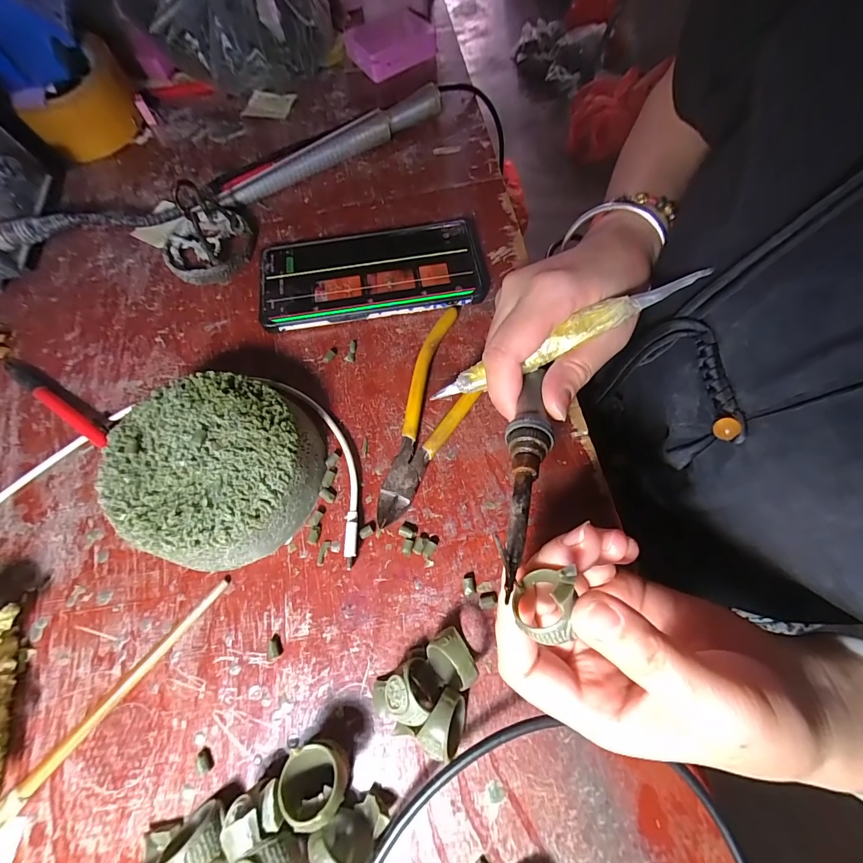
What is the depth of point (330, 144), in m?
0.327
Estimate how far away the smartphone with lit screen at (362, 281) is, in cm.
29.3
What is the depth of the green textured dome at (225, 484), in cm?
22.1
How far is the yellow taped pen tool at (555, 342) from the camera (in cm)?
20.9
